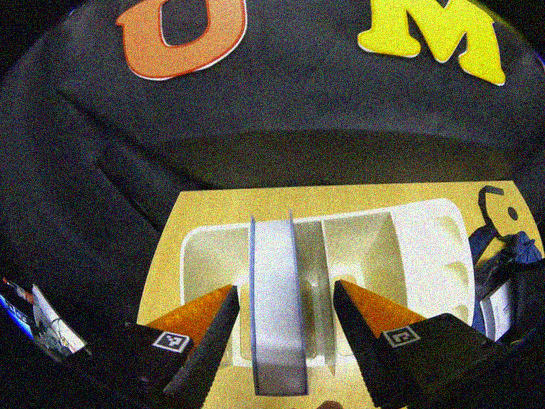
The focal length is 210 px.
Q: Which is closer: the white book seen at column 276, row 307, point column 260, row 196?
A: The white book seen at column 276, row 307
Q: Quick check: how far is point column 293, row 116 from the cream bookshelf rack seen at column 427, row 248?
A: 12.8 in
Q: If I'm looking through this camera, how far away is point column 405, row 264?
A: 7.2 in
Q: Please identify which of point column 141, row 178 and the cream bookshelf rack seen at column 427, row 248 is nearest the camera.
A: The cream bookshelf rack seen at column 427, row 248
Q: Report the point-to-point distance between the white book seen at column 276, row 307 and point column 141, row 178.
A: 24.1 in
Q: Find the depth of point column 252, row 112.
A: 13.7 in
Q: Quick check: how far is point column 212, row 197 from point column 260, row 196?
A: 4.9 in
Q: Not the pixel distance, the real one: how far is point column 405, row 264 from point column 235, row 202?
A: 15.7 in
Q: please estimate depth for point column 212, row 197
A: 20.2 in
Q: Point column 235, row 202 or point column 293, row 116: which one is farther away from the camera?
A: Point column 235, row 202
